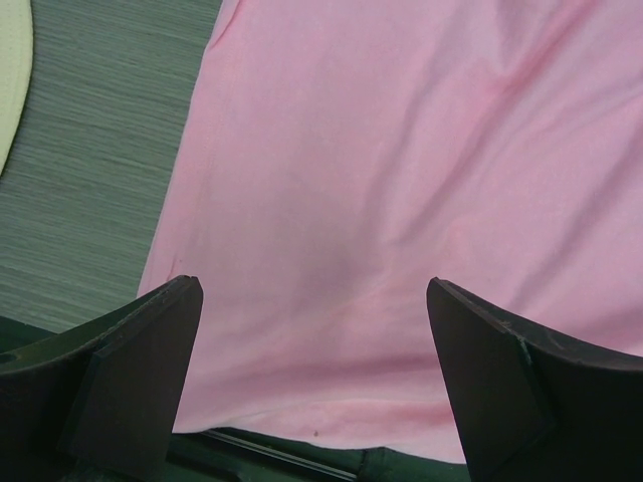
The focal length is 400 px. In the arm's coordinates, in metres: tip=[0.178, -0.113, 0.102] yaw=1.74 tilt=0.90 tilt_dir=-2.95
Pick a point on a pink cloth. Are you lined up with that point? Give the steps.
Pink cloth: pixel (378, 146)
Spot straight below the gripper: (319, 275)
Gap right in the image ≈ 0.035 m
Gap up in the image ≈ 0.077 m
Image right, in the arm's axes = (cos(yaw), sin(yaw)) = (cos(1.74), sin(1.74)) = (-0.168, 0.986)
Image up, in the arm's axes = (-sin(yaw), cos(yaw)) = (-0.986, -0.168)
Move = gap right × image right + gap up × image up = 0.035 × (-0.168, 0.986) + 0.077 × (-0.986, -0.168) = (-0.082, 0.022) m
Target = tip + move = (0.178, -0.113) + (-0.082, 0.022) = (0.096, -0.091) m
Distance to move = √((-0.082)² + 0.022²) = 0.085 m
Lined up (within 0.02 m)? 0.085 ≥ 0.02, so no
